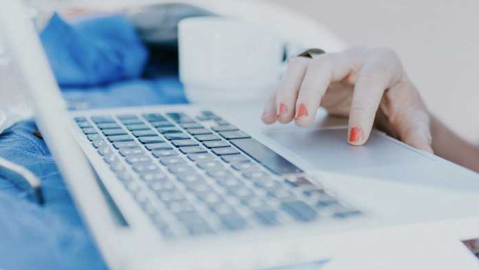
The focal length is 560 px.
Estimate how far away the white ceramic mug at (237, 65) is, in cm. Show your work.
Edge pixels: (178, 59), (283, 59)
Actual size ≈ 13.5 cm
Size in pixels = 283 − 178 = 105 px
Depth = focal length × actual size ÷ size in pixels = 560 × 13.5 ÷ 105 = 72.0 cm
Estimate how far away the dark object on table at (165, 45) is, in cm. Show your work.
Edge pixels: (128, 14), (213, 14)
Actual size ≈ 14.7 cm
Size in pixels = 213 − 128 = 85 px
Depth = focal length × actual size ÷ size in pixels = 560 × 14.7 ÷ 85 = 96.8 cm
